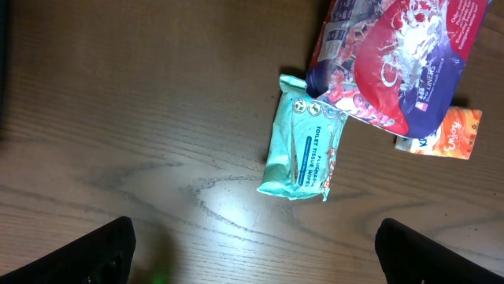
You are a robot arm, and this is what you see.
Is the arm lined up on the teal wipes pack, give or take 3 cm? Write 1 for yes and 0 for no.
0
Relative to my gripper, is the orange packet on the left or the right?
Easy: right.
